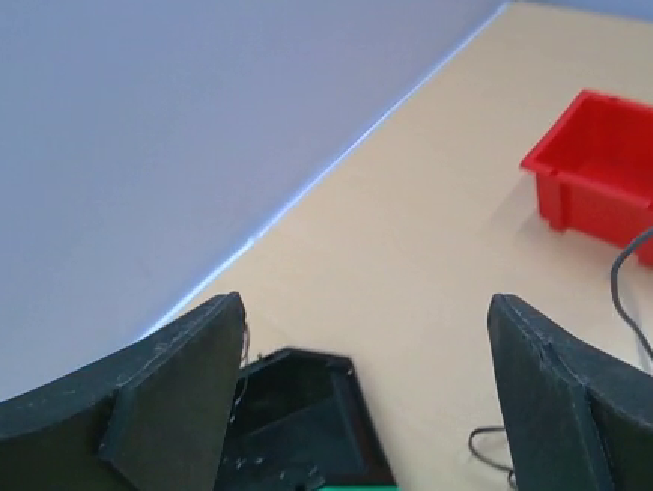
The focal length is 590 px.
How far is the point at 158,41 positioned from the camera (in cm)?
53.1

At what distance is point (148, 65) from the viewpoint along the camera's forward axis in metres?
0.534

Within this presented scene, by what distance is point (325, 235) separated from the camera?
2.149 feet

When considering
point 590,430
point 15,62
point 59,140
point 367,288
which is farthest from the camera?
point 367,288

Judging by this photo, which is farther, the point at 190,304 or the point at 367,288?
the point at 190,304

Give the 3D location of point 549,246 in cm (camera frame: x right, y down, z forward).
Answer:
(21.4, 0.1, 54.5)

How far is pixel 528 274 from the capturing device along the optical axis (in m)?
0.533

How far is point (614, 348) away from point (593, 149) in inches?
8.75

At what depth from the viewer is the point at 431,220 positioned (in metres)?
0.618

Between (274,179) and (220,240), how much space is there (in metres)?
0.092

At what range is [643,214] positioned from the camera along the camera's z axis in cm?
45.3

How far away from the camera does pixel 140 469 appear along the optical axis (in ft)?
0.299

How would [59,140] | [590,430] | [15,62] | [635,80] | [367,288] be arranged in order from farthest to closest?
[635,80] > [367,288] > [59,140] > [15,62] > [590,430]

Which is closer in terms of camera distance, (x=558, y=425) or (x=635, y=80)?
(x=558, y=425)

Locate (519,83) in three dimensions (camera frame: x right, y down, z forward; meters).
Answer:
(0.243, -0.204, 0.717)

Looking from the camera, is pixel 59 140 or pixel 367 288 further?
pixel 367 288

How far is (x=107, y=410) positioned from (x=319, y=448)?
1.430ft

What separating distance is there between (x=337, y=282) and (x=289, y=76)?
0.228 metres

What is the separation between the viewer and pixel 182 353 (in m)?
0.109

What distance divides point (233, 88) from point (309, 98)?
102 mm

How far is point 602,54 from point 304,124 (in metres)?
0.383

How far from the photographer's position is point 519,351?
113 millimetres

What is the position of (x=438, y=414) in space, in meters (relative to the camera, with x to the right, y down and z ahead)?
(0.092, 0.139, 0.477)
